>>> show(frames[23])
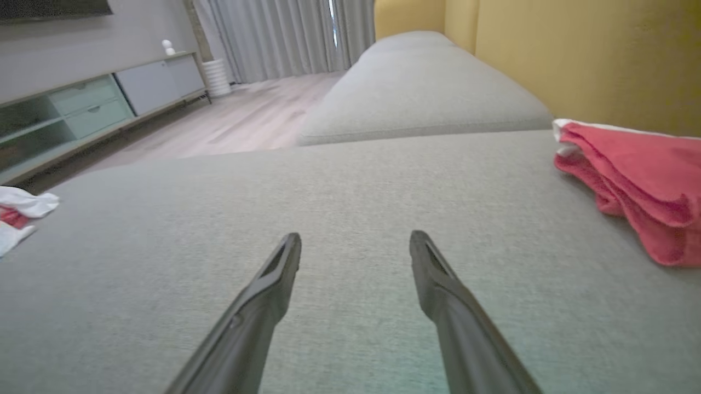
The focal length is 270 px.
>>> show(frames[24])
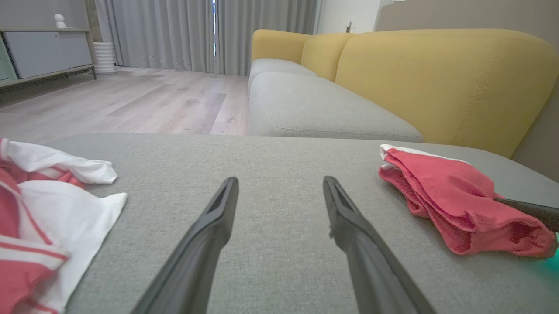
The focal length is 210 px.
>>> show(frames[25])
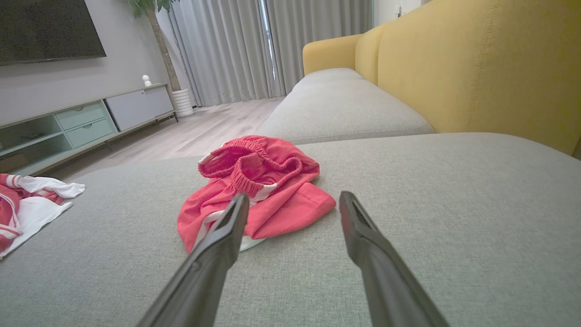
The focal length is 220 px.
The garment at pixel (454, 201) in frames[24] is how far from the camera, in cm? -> It's 21.4 cm away.
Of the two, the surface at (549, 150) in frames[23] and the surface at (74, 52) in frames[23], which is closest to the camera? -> The surface at (549, 150) in frames[23] is nearer the lens.
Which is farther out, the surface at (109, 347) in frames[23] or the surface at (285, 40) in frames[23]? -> The surface at (285, 40) in frames[23].
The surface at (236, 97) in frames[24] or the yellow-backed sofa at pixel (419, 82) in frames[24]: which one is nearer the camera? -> Should be the yellow-backed sofa at pixel (419, 82) in frames[24].
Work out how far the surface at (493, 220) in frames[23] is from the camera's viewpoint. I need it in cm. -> I'd estimate 21.1 cm.
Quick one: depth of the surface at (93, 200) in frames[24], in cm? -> That's 21.2 cm.
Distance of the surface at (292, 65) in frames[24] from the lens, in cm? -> Around 209.8 cm.
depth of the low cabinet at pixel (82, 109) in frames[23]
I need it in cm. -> 166.1 cm from the camera.
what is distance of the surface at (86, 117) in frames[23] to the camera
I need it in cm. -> 168.4 cm or so.
